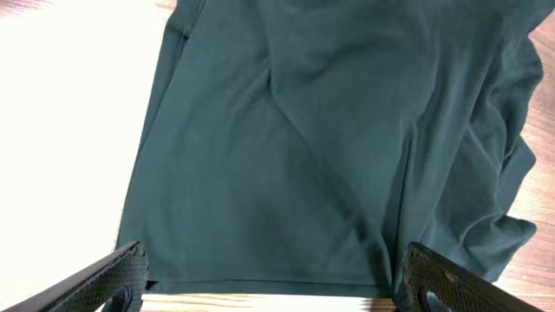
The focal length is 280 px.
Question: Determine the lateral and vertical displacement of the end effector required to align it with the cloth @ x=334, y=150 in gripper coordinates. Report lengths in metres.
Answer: 0.066 to the right, 0.067 down

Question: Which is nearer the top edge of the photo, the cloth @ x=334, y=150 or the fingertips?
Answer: the cloth @ x=334, y=150

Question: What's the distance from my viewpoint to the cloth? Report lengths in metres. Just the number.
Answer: 0.330

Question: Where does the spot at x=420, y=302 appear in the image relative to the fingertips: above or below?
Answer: below

